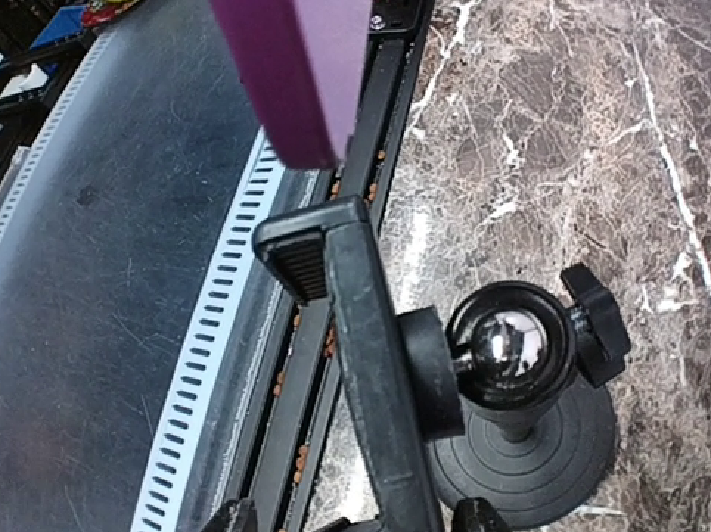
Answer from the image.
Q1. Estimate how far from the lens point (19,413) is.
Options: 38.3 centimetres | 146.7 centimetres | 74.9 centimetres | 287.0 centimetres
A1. 38.3 centimetres

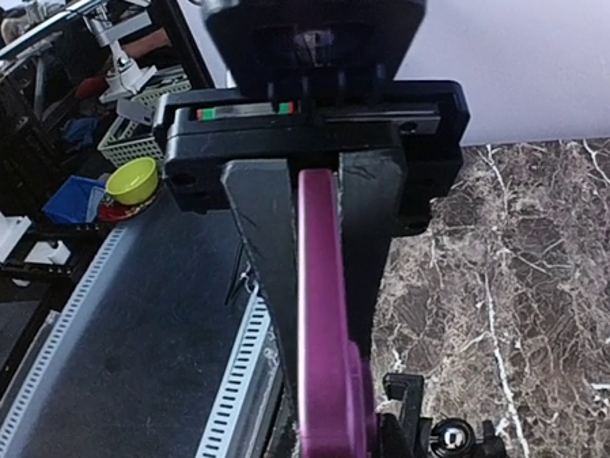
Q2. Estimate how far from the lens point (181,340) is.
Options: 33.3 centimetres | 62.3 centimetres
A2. 62.3 centimetres

